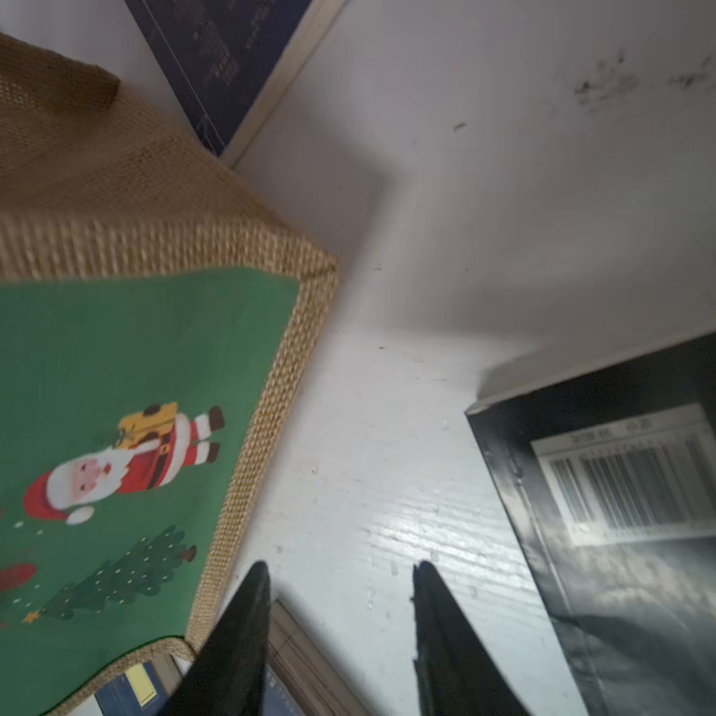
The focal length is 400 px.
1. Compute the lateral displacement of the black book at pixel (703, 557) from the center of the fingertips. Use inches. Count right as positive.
3.4
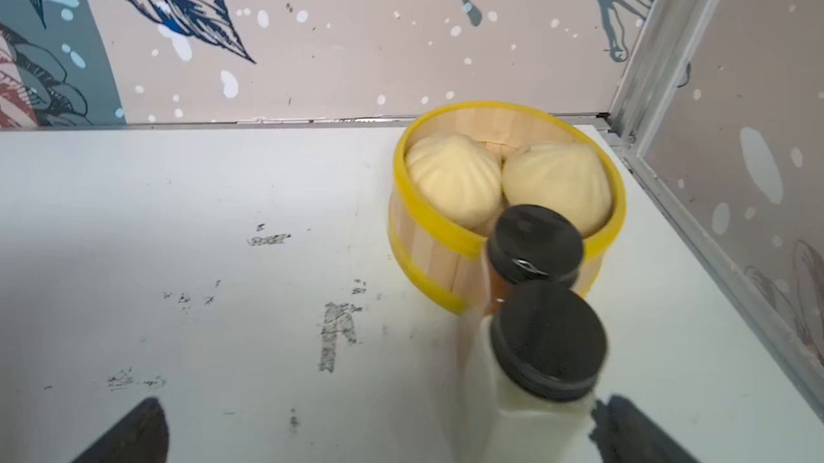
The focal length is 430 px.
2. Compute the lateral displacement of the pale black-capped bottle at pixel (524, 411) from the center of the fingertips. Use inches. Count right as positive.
2.1
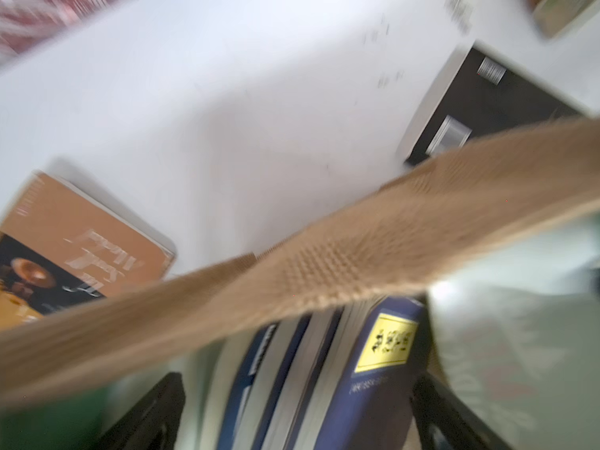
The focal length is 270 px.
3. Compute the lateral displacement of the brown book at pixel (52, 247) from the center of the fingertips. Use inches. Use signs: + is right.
-9.3
